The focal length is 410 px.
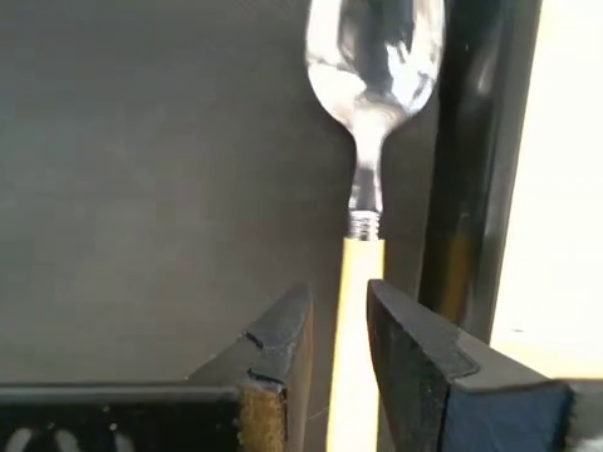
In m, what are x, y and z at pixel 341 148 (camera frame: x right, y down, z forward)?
(0.015, -0.028, 0.150)

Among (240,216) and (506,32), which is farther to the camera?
(240,216)

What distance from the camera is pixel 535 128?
13.9 cm

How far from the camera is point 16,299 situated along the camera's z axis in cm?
18.5

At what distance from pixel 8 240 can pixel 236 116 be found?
11.9cm

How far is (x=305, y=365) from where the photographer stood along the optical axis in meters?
0.082

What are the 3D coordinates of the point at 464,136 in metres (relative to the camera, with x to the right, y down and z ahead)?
(0.052, -0.029, 0.130)

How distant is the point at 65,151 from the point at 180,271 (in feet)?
0.224

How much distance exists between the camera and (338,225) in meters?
0.155

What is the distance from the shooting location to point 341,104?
0.137 meters

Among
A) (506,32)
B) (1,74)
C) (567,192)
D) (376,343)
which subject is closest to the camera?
(376,343)

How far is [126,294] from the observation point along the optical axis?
0.577 ft

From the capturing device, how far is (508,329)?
0.505 feet

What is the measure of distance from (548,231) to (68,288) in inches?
7.74

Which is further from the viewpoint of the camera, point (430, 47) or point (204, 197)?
point (204, 197)

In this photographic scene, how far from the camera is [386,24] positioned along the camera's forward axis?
0.128 m
